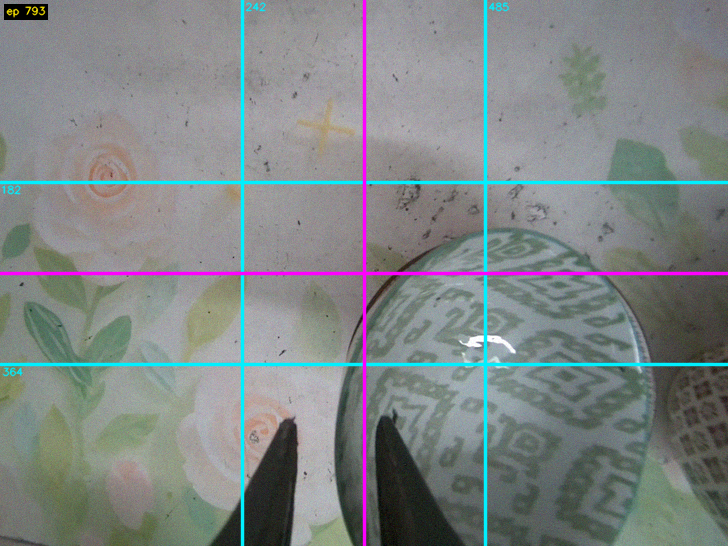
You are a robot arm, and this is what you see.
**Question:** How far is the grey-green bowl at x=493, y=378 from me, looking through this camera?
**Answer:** Approximately 14.3 cm

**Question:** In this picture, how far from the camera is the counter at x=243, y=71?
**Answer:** Approximately 17.1 cm

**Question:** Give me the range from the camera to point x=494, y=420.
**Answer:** Approximately 14.1 cm

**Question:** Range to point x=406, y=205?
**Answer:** Approximately 17.7 cm

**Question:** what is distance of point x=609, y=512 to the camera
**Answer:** Approximately 12.1 cm

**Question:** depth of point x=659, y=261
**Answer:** Approximately 17.9 cm

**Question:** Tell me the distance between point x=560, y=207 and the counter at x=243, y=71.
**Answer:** Approximately 19.4 cm

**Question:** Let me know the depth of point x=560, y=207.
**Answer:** Approximately 17.6 cm

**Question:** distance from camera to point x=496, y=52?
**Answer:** Approximately 17.0 cm

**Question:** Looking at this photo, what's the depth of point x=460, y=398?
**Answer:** Approximately 14.1 cm

